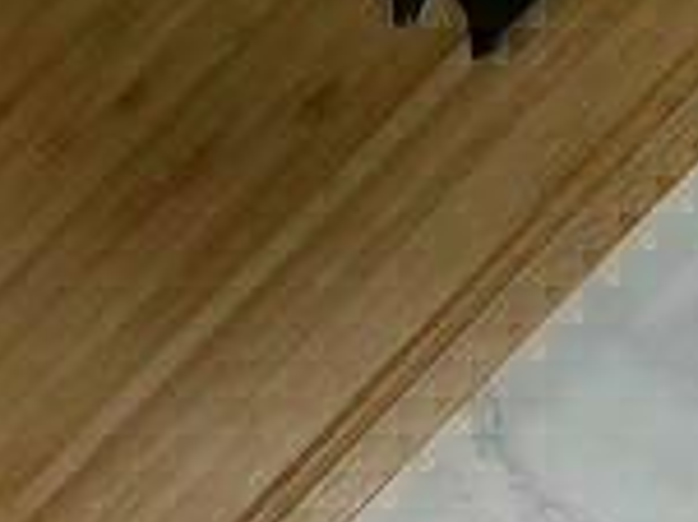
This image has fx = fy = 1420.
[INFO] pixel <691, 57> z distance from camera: 17.8 inches.
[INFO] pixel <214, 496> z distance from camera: 17.2 inches.
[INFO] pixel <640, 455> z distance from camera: 17.9 inches.
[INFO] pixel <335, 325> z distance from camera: 17.4 inches.
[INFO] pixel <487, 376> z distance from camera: 17.5 inches.
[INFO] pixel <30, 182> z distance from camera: 17.5 inches.
